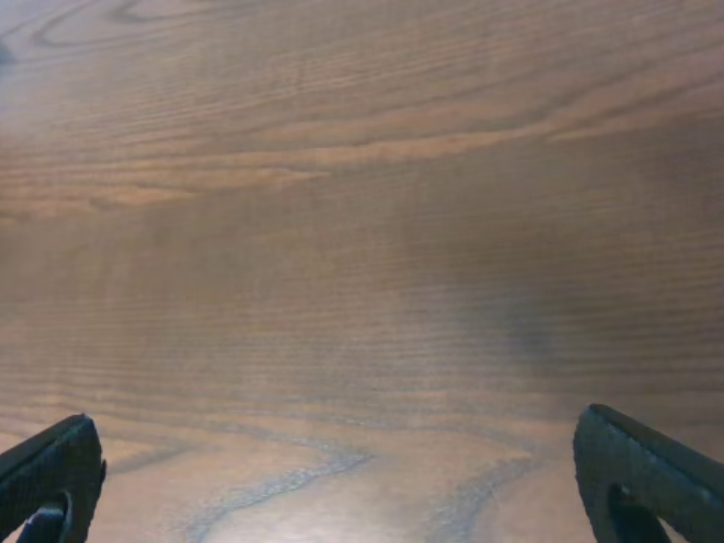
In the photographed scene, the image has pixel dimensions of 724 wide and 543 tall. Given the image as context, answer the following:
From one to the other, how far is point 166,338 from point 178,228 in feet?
0.276

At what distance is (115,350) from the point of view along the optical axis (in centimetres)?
32.4

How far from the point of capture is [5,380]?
13.31 inches

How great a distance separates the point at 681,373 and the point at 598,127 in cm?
14.6

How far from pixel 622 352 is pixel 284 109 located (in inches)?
10.90

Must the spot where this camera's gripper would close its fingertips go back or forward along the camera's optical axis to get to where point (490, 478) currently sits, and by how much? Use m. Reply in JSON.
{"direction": "forward", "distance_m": 0.145}

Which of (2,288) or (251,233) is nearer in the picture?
(251,233)

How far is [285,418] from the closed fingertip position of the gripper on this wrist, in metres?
0.191

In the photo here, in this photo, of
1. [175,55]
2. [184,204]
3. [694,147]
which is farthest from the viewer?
[175,55]

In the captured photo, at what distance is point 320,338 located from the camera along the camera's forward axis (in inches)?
11.42

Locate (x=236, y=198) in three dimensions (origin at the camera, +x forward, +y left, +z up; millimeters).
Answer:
(349, 92, 53)

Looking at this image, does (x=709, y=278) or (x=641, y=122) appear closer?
(x=709, y=278)

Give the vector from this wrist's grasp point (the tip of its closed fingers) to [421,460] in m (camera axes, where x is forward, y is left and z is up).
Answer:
(0.156, -0.037, -0.061)

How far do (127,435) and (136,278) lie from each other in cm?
11.0

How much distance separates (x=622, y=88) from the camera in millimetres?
305

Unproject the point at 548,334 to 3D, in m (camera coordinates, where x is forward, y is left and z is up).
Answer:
(0.260, -0.095, -0.032)

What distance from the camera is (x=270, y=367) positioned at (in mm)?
291

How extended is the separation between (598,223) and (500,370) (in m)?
0.098

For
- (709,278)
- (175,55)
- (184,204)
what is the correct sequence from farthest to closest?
(175,55)
(184,204)
(709,278)

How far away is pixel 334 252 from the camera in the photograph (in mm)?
311

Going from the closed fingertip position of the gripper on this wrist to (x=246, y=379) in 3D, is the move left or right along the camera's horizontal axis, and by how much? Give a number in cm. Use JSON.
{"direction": "left", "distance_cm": 6.3}

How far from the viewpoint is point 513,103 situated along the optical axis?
1.052 feet

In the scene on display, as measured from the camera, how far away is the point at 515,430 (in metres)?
0.246

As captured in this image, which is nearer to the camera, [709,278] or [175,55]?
[709,278]

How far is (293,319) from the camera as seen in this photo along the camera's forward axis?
299 millimetres

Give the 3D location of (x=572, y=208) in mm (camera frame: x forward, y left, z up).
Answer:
(283, -117, 35)

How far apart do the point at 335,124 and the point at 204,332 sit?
0.565 feet
